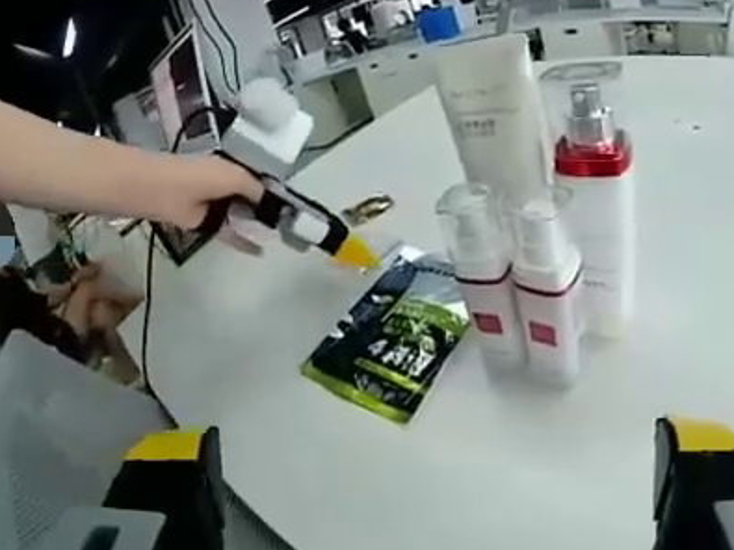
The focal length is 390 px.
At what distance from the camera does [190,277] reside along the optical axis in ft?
1.91

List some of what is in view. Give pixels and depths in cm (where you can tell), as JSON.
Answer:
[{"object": "grey chair", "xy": [34, 441]}, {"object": "white tube", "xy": [498, 125], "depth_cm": 18.2}, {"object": "green sachet", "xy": [396, 339], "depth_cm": 29.4}, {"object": "red collar", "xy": [593, 158], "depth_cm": 15.3}]

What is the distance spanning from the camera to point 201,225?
0.33 m

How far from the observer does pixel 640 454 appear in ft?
0.49

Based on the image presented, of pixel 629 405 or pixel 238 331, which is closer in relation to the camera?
pixel 629 405

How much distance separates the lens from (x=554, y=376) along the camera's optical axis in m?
0.20

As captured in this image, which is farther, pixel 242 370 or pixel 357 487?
pixel 242 370

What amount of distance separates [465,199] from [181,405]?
329 millimetres

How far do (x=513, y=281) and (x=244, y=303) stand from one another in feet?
1.13

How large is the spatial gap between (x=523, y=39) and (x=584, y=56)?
2.29m

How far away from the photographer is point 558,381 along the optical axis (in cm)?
20.3

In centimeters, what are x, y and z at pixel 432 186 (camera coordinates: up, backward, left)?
(11.5, -49.4, -8.3)

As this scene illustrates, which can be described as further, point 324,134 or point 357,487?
point 324,134

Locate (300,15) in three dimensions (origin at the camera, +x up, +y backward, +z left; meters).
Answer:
(3.460, -4.441, 1.066)

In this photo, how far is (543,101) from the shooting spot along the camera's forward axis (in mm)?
160

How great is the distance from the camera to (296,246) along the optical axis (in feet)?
1.12

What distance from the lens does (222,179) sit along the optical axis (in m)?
0.30

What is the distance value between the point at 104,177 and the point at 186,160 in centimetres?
7.3
